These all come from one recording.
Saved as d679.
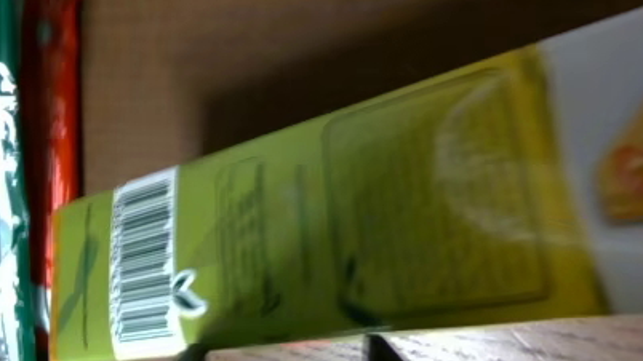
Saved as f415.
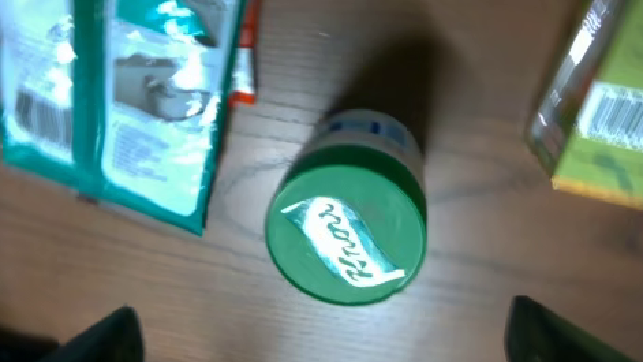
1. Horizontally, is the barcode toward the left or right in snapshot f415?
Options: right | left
right
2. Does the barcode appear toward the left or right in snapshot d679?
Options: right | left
left
